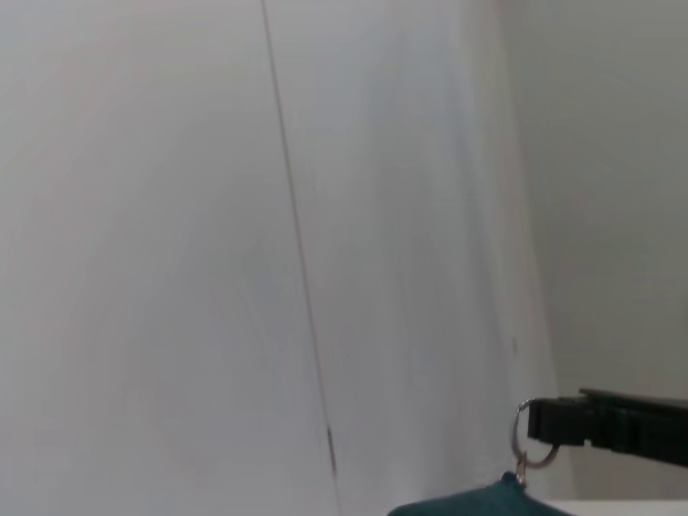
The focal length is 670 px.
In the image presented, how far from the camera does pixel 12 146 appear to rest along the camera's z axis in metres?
0.413

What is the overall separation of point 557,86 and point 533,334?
641 millimetres

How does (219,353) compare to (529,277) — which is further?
(529,277)

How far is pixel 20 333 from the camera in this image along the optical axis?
1.307 ft

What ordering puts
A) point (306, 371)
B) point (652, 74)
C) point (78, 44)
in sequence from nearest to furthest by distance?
point (78, 44) < point (306, 371) < point (652, 74)

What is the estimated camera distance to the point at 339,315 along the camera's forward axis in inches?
29.56

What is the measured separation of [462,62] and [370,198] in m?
0.651

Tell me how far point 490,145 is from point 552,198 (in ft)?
1.099

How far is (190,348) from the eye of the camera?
52.6cm

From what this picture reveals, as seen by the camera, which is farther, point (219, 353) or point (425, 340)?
point (425, 340)

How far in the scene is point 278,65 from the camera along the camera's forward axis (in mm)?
717

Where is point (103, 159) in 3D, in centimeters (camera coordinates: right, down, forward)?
(-17.0, -6.9, 47.7)

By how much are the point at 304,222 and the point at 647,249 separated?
1.215 metres

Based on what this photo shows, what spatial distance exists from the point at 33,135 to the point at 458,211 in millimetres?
882

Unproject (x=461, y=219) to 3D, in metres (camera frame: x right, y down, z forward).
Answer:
(0.211, -0.070, 1.219)

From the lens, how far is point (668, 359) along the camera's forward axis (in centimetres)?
163.1

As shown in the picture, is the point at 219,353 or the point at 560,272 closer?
the point at 219,353

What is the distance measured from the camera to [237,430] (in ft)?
1.853

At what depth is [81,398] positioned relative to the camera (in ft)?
1.410

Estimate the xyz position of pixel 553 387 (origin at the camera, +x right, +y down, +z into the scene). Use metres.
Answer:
(0.532, 0.329, 1.723)

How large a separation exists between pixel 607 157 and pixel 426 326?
0.948 m

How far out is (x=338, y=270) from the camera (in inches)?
30.07

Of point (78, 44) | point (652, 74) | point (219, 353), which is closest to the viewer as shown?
point (78, 44)
